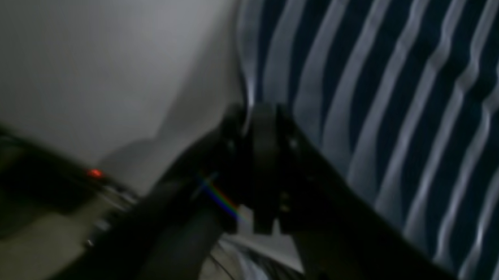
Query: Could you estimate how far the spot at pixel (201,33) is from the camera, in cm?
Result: roughly 17.8 centimeters
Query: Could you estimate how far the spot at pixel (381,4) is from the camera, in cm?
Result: roughly 18.9 centimeters
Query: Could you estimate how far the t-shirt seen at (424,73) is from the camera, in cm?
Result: roughly 19.6 centimeters
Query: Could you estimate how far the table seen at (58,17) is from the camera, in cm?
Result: roughly 16.6 centimeters
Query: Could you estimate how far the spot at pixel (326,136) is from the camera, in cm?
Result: roughly 18.2 centimeters
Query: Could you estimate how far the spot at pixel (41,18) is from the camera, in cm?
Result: roughly 16.5 centimeters
